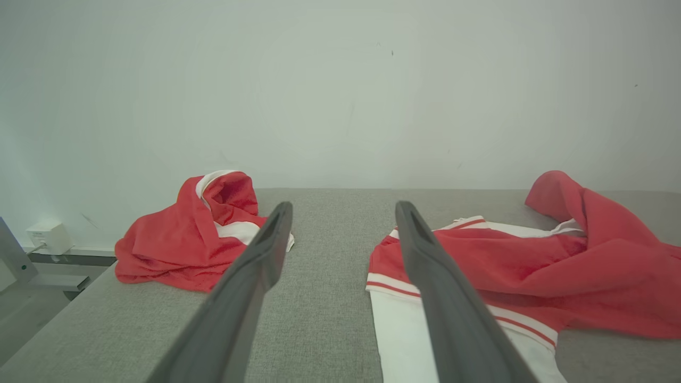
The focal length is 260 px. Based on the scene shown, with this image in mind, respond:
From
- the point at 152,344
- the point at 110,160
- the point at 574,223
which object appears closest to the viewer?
the point at 152,344

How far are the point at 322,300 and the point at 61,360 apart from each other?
23.9 cm

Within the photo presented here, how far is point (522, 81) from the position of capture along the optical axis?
1.822ft

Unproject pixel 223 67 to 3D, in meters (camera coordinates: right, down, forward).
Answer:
(-0.258, -0.299, 0.561)

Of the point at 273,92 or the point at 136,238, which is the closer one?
the point at 136,238

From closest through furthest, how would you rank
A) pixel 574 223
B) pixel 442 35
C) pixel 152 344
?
pixel 152 344, pixel 574 223, pixel 442 35

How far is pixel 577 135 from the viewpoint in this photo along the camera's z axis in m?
0.597

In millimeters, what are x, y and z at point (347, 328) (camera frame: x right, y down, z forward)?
(6, 111, 228)

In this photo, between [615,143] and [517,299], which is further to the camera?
[615,143]

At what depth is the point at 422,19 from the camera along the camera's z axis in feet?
1.687

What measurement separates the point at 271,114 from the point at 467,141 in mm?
466

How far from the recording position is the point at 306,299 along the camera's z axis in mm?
256

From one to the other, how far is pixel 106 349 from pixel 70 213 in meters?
0.785

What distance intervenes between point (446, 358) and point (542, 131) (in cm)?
72.8

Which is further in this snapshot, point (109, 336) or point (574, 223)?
point (574, 223)

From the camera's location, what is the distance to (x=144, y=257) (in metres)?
0.290

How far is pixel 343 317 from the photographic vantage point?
0.237m

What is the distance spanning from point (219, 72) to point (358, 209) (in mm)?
450

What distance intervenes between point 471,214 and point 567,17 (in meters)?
0.497

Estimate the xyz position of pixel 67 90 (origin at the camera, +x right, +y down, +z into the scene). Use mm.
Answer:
(-658, -273, 584)

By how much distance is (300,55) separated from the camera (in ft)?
1.798

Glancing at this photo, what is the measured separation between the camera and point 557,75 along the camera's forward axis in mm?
547

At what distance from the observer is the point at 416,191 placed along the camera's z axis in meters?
0.483
